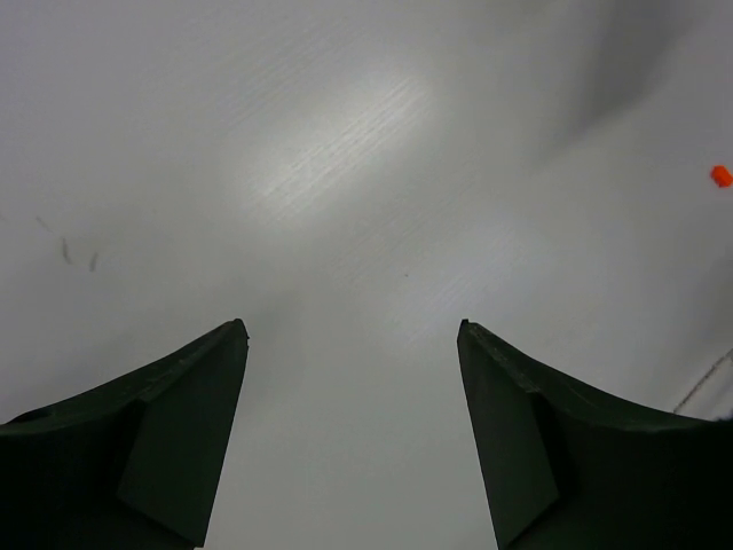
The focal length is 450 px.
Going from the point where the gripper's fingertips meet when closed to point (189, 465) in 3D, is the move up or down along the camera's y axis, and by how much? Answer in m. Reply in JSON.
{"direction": "down", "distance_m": 0.025}

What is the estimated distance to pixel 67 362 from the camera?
0.284 metres

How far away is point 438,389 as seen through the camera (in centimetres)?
37.7

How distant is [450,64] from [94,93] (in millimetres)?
249

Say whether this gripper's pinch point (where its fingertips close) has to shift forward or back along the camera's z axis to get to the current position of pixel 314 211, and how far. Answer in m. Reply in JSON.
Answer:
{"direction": "forward", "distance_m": 0.176}

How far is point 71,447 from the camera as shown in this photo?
63 millimetres

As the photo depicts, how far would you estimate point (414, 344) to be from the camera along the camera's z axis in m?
0.365

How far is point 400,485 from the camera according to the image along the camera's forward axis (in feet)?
1.234

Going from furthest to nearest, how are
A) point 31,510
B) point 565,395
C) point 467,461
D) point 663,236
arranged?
point 663,236 → point 467,461 → point 565,395 → point 31,510

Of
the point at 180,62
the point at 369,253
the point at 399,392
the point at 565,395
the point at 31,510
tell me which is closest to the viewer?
the point at 31,510

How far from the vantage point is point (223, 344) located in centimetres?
12.6

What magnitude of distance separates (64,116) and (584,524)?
0.325 m

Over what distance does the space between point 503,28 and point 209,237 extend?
283mm

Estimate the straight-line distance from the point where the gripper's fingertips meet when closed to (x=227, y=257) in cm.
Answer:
18.7

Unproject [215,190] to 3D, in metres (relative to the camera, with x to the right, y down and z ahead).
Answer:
(-0.104, -0.057, 0.302)

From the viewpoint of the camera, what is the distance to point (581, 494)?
6.5cm

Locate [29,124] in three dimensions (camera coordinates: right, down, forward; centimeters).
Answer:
(-20.2, -8.9, 26.3)

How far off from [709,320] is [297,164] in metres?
0.468

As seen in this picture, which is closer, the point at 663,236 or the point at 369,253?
the point at 369,253

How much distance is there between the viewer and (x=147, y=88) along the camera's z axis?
0.281 meters

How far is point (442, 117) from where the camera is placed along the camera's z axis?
350 mm

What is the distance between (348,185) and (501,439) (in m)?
0.256

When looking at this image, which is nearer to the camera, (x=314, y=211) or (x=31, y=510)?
(x=31, y=510)

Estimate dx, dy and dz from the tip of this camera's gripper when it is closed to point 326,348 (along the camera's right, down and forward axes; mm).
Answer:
(-27, 37, 191)

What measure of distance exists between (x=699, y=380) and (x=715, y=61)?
331 mm

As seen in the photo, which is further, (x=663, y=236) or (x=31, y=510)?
(x=663, y=236)

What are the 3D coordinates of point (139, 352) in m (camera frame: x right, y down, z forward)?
(-0.154, 0.051, 0.297)
